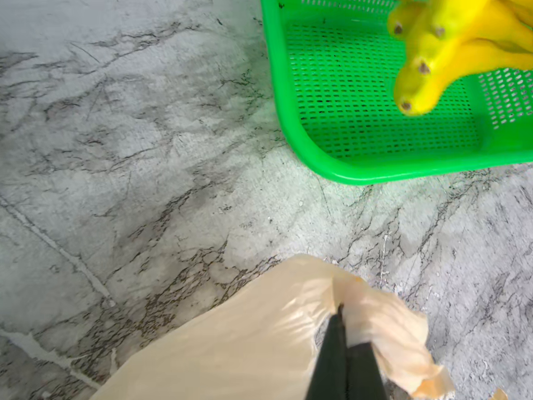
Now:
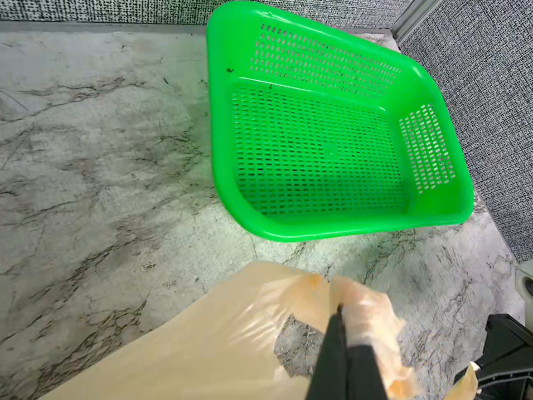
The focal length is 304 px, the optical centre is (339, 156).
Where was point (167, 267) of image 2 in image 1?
[241, 209]
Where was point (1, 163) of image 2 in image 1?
[85, 115]
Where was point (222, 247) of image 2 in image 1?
[291, 189]
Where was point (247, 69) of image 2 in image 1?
[298, 2]
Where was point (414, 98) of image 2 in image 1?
hidden
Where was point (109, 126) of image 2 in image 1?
[173, 73]
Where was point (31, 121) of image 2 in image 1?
[103, 72]
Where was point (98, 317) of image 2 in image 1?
[187, 254]
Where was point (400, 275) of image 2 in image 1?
[475, 217]
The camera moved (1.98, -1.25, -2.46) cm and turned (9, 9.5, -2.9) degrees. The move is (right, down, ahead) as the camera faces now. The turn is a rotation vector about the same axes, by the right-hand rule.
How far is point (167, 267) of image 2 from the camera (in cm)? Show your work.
In image 1: (241, 209)
Lens distortion: small, but non-square pixels can throw off triangulation
Depth ≈ 28.4 cm
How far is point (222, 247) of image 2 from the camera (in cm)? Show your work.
In image 1: (291, 189)
Lens distortion: small, but non-square pixels can throw off triangulation
Depth ≈ 31.8 cm
